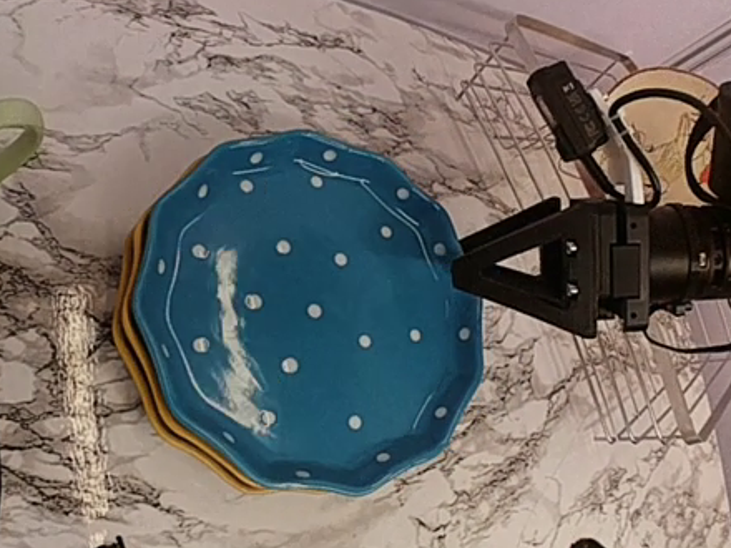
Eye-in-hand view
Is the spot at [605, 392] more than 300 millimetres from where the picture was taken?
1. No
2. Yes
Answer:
2
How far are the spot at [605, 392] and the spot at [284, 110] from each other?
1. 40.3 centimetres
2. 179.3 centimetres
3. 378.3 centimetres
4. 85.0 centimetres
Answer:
1
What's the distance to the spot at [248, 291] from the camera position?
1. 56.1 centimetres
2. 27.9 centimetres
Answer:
2
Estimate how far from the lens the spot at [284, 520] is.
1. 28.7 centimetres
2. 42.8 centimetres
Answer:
1
